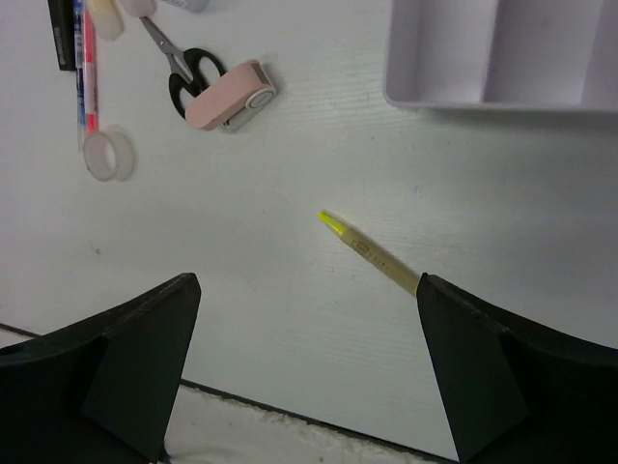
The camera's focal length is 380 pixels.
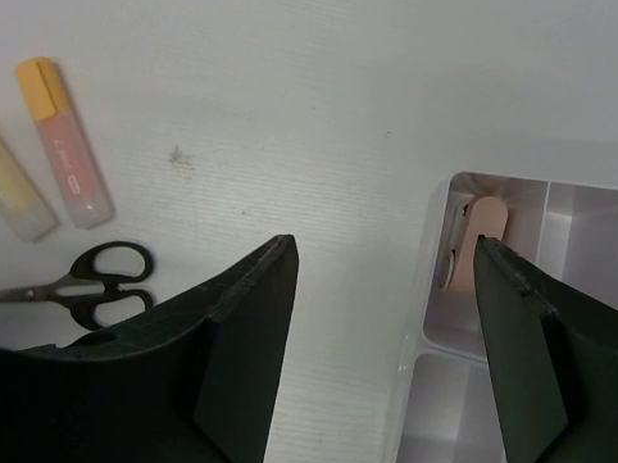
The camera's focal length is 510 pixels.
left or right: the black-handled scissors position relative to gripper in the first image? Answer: left
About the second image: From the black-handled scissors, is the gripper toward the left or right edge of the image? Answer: right
